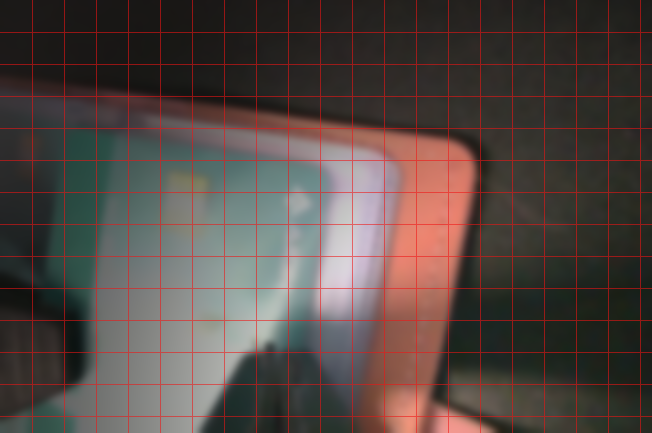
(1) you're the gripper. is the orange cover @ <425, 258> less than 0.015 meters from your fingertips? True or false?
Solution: False
